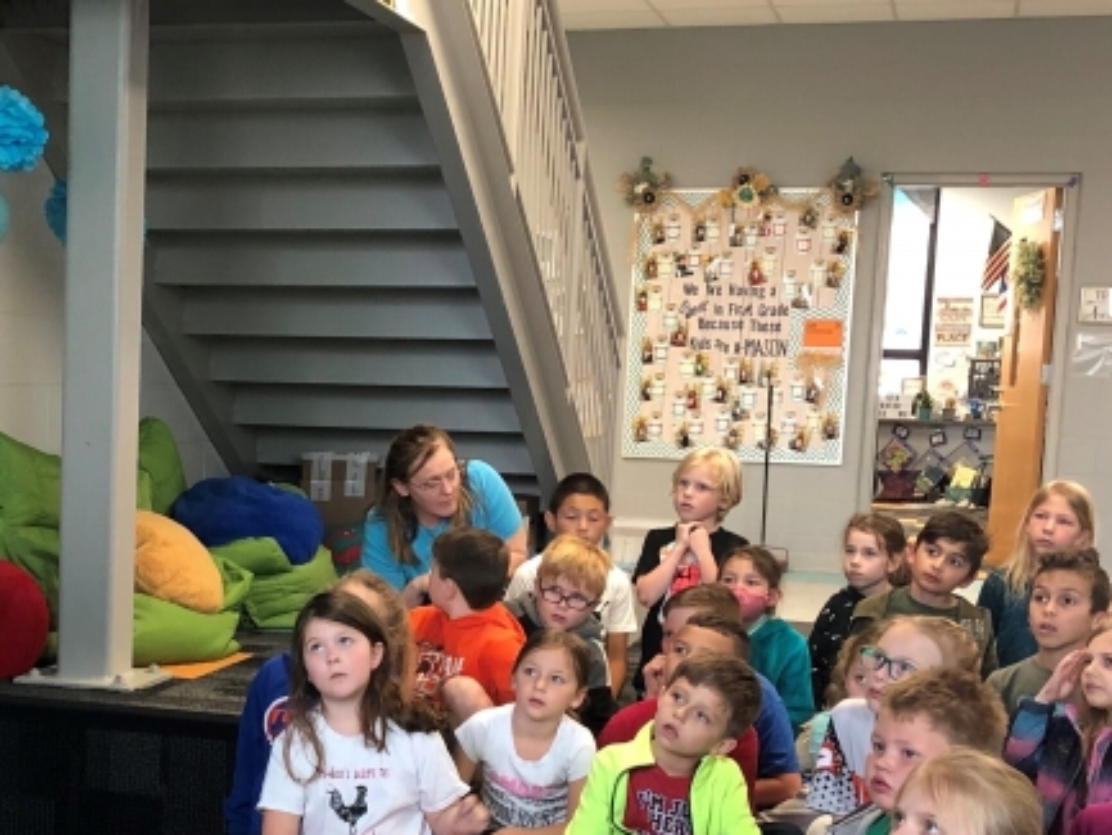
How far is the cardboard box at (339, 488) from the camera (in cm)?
683.2
